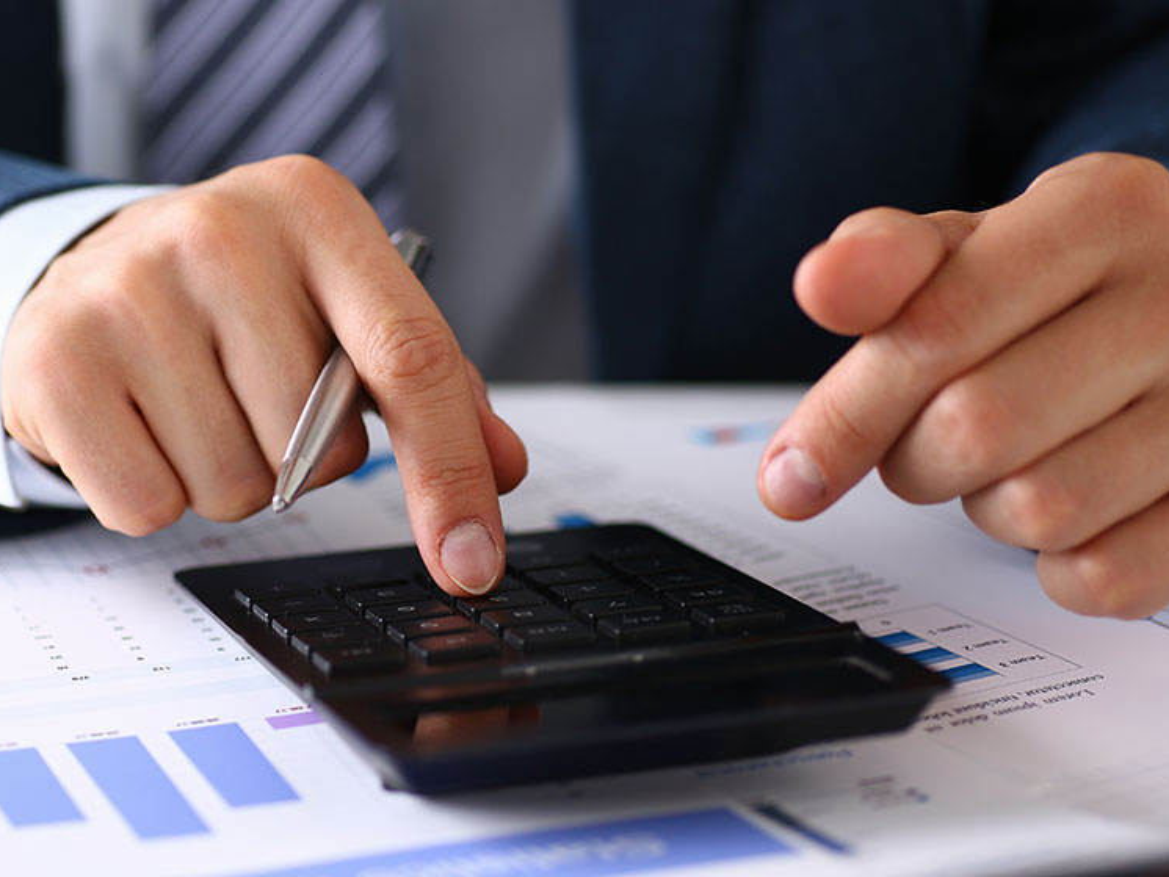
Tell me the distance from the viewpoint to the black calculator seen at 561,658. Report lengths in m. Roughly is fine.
0.35 metres
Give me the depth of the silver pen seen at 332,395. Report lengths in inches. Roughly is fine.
16 inches
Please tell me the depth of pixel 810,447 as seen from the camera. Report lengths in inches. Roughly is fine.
14 inches
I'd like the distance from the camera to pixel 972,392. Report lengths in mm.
347 millimetres
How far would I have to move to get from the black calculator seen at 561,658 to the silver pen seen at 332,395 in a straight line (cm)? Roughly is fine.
10 centimetres
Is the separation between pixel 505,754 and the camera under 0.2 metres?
no
